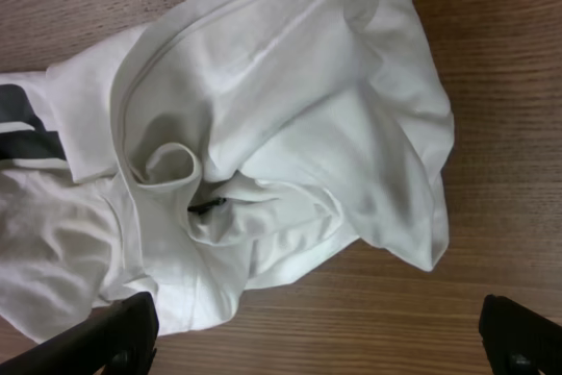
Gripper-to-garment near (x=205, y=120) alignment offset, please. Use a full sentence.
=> The gripper is lined up with the garment near (x=205, y=120) once it moves 6.0 centimeters left and 3.2 centimeters up.
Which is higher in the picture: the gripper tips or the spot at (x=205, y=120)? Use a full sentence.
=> In the picture, the spot at (x=205, y=120) appears higher than the gripper tips.
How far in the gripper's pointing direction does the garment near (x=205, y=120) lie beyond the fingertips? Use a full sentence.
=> The forward offset of the garment near (x=205, y=120) from the gripper's fingertips along the tool axis is 9.2 centimeters.
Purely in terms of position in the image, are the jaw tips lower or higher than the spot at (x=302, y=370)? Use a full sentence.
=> The jaw tips are higher in the image.
